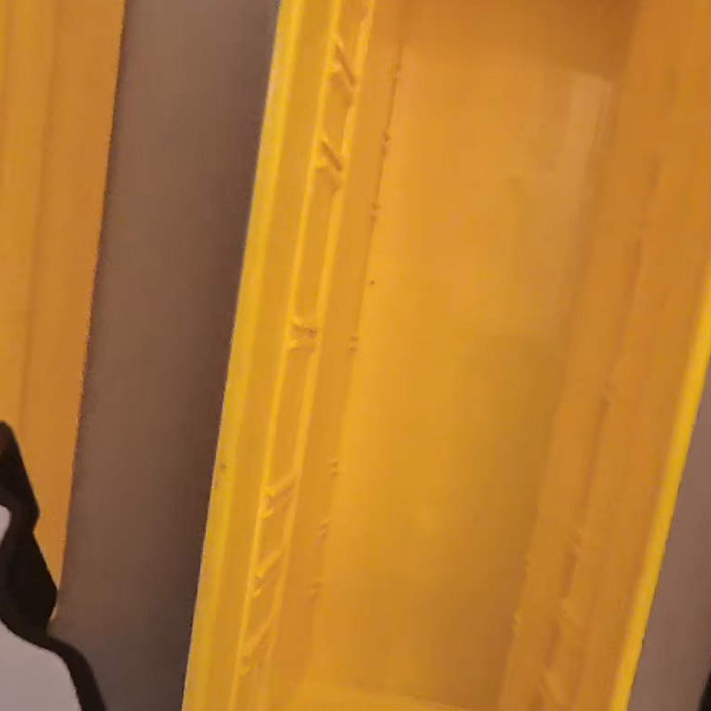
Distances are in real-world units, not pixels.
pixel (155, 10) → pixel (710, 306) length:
21.9cm
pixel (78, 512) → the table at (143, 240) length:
10.5cm
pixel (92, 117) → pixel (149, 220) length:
3.7cm
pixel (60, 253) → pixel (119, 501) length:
9.4cm
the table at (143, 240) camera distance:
28.4cm
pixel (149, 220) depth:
28.4cm
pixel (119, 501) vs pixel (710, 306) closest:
Pixel (710, 306)
